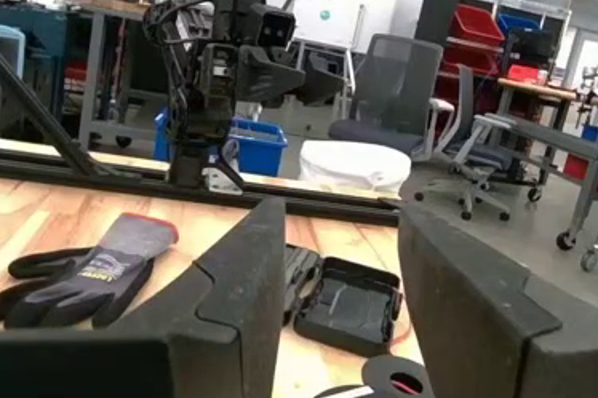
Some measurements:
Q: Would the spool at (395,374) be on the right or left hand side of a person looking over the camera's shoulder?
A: right
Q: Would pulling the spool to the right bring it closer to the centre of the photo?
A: no
